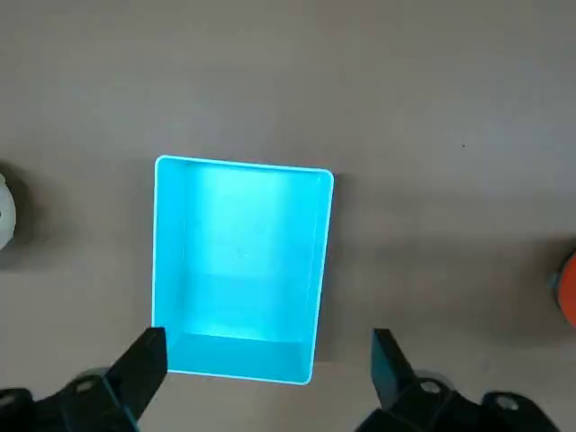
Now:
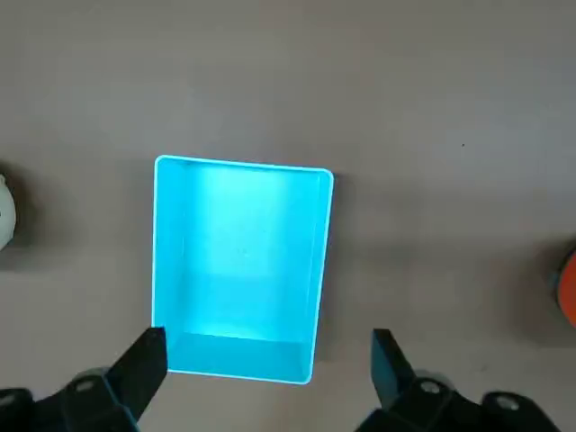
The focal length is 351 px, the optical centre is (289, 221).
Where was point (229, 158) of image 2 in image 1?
[229, 159]
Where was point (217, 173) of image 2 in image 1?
[217, 173]
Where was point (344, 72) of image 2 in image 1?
[344, 72]
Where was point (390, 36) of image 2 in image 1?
[390, 37]
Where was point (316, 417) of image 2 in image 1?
[316, 417]
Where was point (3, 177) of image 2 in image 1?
[3, 177]
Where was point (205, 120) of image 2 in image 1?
[205, 120]
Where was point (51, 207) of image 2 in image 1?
[51, 207]
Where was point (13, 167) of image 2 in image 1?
[14, 167]
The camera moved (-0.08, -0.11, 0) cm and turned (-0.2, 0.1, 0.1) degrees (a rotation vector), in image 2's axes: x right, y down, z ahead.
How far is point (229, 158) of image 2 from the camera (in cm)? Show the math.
Match in image 1: (229, 159)
Lens distortion: small
Corrected for the turn = (229, 159) rotated by (0.2, -0.1, -0.1) degrees = (228, 158)
Parallax in x = 228 - 229 = -1 px, too small to triangulate
Depth: about 56.6 cm
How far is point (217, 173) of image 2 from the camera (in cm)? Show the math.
Match in image 1: (217, 173)
Lens distortion: small
Corrected for the turn = (217, 173) rotated by (0.2, -0.1, -0.1) degrees = (216, 172)
Parallax in x = 216 - 217 = -1 px, too small to triangulate
Depth: about 57.0 cm
